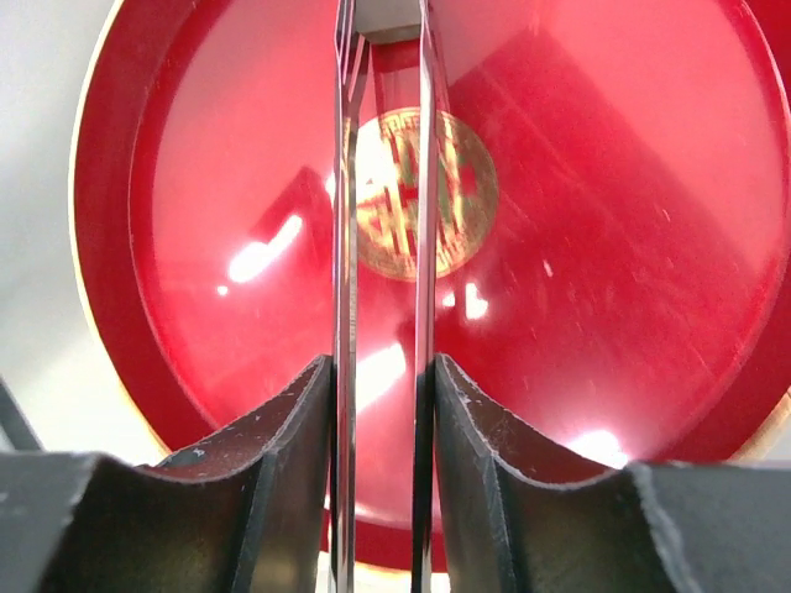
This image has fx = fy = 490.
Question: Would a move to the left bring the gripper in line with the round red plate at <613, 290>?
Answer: No

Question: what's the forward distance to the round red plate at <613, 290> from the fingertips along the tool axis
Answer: 4.2cm

